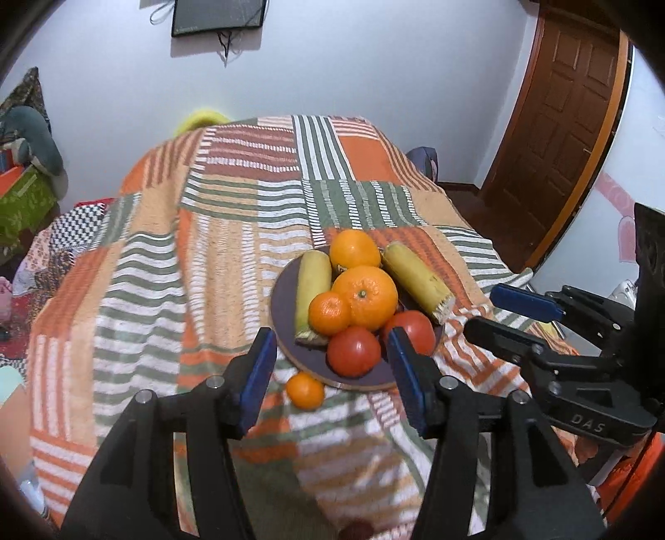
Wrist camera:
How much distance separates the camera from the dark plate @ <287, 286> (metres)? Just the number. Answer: 0.279
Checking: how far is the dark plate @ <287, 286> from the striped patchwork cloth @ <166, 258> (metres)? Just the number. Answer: 0.178
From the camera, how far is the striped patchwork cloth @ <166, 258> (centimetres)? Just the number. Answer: 29.0
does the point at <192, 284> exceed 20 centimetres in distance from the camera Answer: yep
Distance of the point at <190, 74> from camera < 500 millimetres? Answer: nope
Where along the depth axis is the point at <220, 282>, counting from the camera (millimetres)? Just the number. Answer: 273
